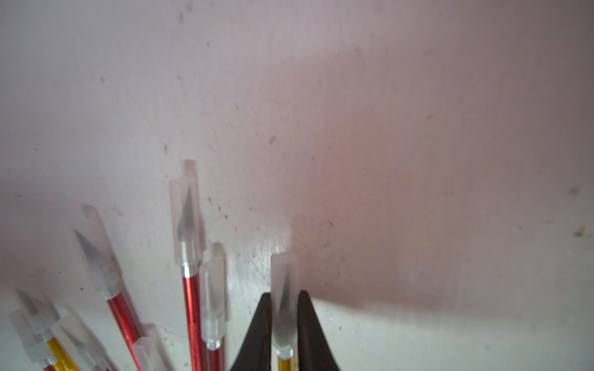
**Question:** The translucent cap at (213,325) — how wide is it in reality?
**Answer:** 1.3 centimetres

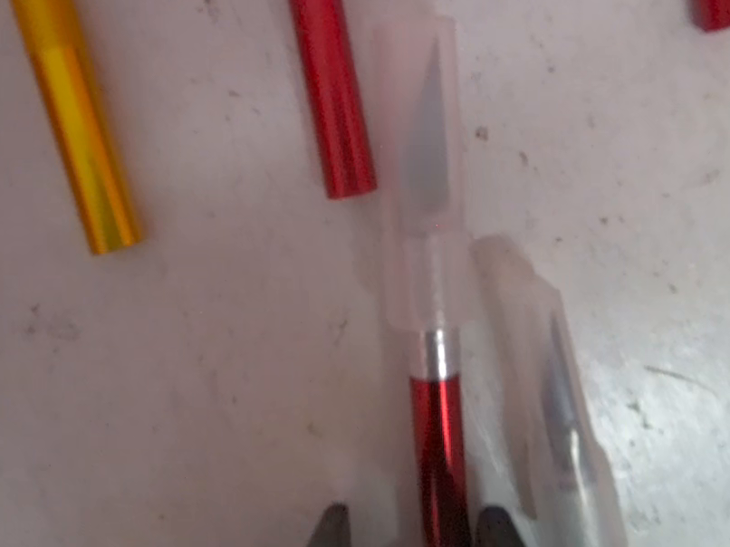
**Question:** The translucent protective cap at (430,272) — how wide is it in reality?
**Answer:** 1.2 centimetres

